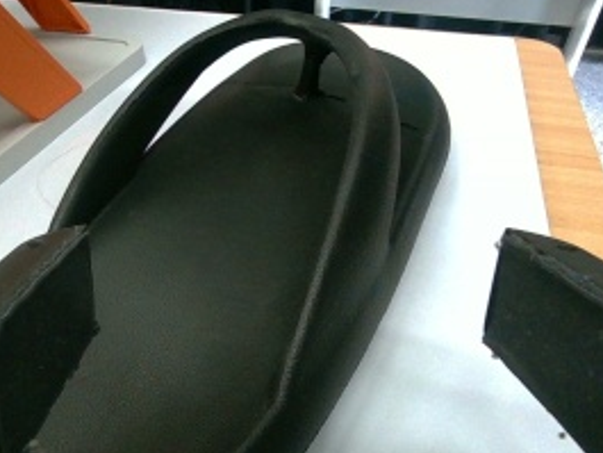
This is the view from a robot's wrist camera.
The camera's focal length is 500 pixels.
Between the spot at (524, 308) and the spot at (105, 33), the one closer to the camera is the spot at (524, 308).
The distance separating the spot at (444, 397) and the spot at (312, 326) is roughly 2 inches.
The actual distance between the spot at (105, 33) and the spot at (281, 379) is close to 13 inches.
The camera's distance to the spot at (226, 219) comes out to 7 inches.
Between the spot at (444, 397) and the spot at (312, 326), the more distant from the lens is the spot at (444, 397).
